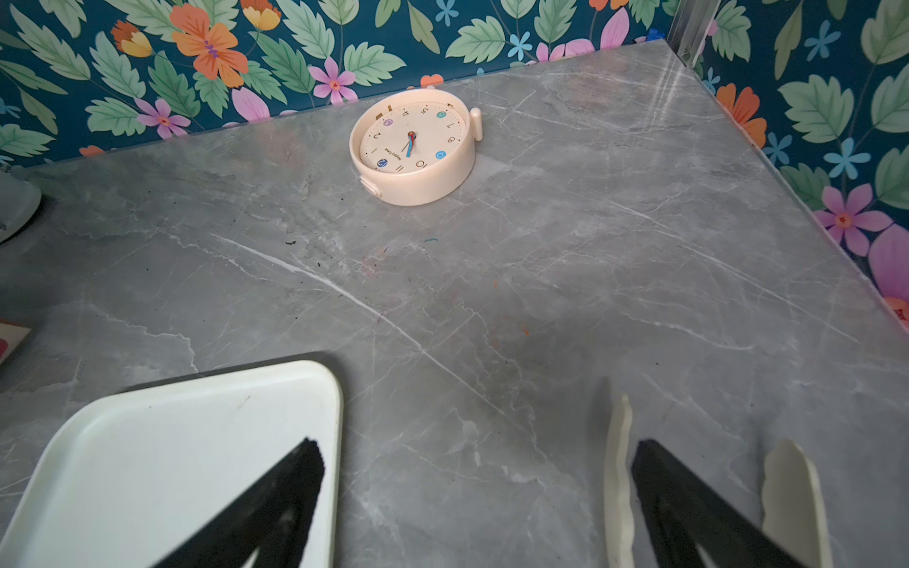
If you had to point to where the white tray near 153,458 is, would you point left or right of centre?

Left.

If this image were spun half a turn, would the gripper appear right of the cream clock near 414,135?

No.

